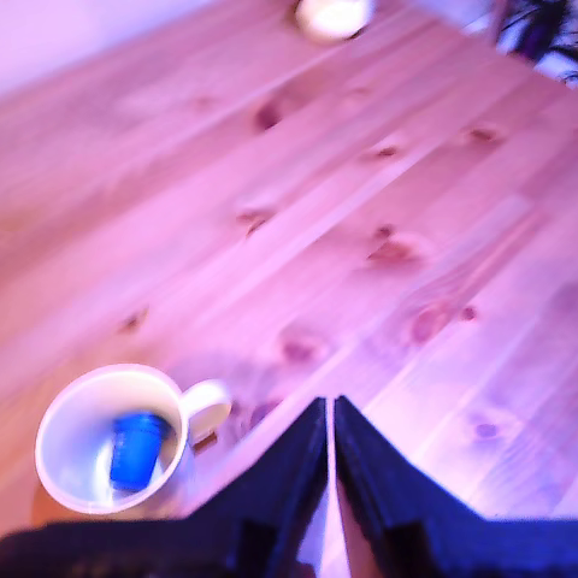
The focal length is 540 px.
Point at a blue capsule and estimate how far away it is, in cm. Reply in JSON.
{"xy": [137, 449], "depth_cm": 34.6}
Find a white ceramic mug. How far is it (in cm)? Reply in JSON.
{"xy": [69, 416], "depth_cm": 32.5}
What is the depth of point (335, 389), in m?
0.414
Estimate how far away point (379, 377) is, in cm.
42.2
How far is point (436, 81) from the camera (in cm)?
63.1
